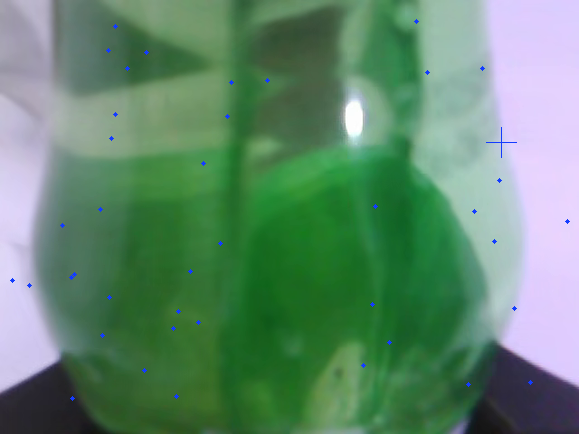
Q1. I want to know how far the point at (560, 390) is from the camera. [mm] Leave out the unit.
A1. 63

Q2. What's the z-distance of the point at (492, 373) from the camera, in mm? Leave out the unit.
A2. 69

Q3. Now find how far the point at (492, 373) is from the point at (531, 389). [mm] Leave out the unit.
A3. 6

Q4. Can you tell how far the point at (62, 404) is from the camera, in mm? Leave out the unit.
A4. 62

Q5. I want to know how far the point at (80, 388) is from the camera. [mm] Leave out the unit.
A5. 66

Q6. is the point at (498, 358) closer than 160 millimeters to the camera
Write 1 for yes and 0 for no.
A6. 1

